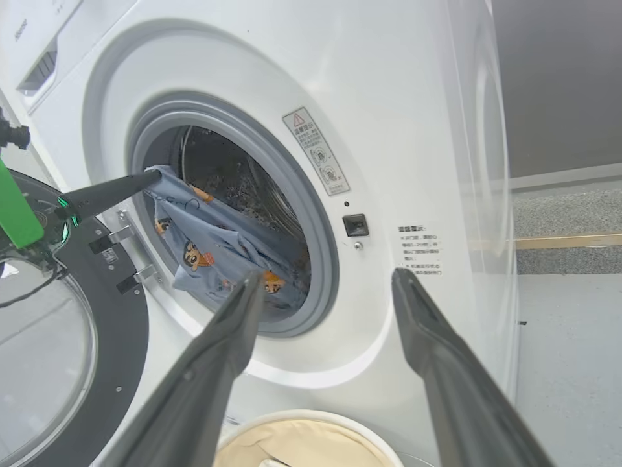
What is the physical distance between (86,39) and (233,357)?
0.45m

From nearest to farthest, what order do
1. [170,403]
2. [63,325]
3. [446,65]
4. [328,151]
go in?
[170,403] < [446,65] < [328,151] < [63,325]

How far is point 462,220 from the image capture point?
0.764ft

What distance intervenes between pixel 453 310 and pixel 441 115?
164 millimetres

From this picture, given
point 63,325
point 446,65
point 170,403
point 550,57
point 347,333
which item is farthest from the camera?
point 550,57

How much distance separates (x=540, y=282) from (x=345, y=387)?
693 mm

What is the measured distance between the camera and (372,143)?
24.1 cm

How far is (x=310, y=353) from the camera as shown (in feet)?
1.49

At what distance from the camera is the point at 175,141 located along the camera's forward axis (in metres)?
0.47

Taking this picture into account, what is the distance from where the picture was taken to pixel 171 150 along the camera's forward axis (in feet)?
1.56

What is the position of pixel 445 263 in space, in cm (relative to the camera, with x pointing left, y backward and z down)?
(-11.0, -25.6, 2.5)

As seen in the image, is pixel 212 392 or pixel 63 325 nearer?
pixel 212 392

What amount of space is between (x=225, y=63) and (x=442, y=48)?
0.623 feet

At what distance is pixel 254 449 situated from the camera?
49.0 cm

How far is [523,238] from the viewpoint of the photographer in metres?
0.81

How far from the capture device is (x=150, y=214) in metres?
0.49

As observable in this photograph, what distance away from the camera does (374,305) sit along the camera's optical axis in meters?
0.34

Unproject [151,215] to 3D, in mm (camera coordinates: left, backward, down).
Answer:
(238, -489, -28)

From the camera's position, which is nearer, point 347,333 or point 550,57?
point 347,333

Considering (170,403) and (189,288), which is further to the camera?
(189,288)

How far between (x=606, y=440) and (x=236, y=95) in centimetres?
73.1

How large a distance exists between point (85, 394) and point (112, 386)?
0.04 metres

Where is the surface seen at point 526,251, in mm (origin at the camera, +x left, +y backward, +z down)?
(-575, -816, 48)
